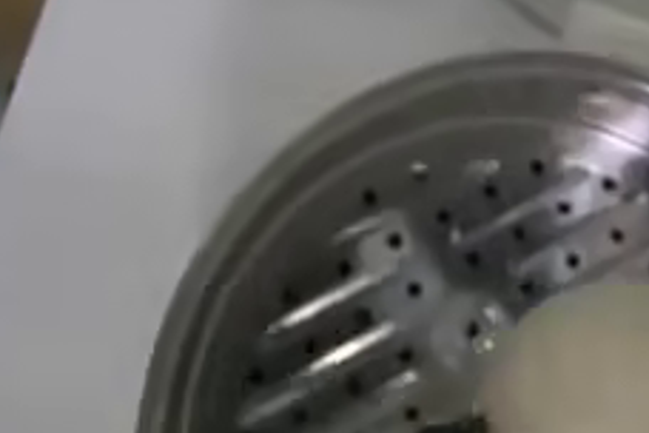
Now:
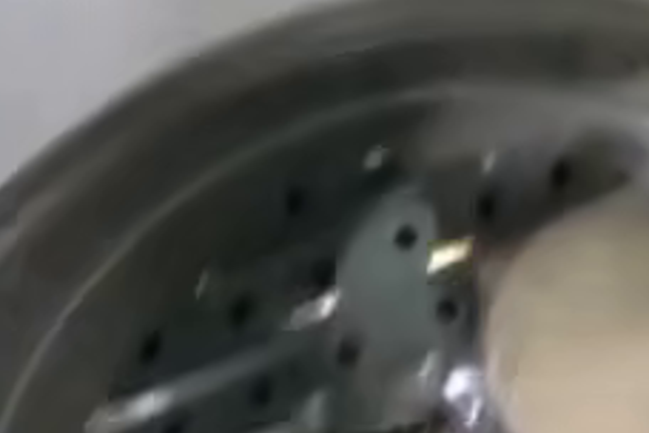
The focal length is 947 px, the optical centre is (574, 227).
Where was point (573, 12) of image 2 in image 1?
[542, 68]
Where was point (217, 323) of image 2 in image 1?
[329, 279]
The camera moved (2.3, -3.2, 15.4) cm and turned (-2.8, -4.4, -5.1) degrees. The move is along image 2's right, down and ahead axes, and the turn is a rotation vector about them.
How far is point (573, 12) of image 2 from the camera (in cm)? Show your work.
Same point in image 1: (542, 68)
Lens distortion: small
Corrected for the turn = (542, 68) rotated by (2.8, 4.4, 5.1) degrees = (631, 21)
Shift in x = 631 - 573 = 58 px
Pixels from centre = 631 - 574 = 57 px
Depth = (focal length · move right - pixels from centre · move ahead) / shift = (947 · 2.3 - 57 · 15.4) / 58 = (2178.1 - 877.8) / 58 = 1300.3 / 58 = 22.4 cm
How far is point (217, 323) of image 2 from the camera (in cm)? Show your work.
Same point in image 1: (329, 279)
Lens distortion: small
Corrected for the turn = (329, 279) rotated by (2.8, 4.4, 5.1) degrees = (404, 214)
Shift in x = 404 - 217 = 187 px
Pixels from centre = 404 - 574 = -170 px
Depth = (focal length · move right - pixels from centre · move ahead) / shift = (947 · 2.3 - (-170) · 15.4) / 187 = (2178.1 - (-2618)) / 187 = 4796.1 / 187 = 25.6 cm
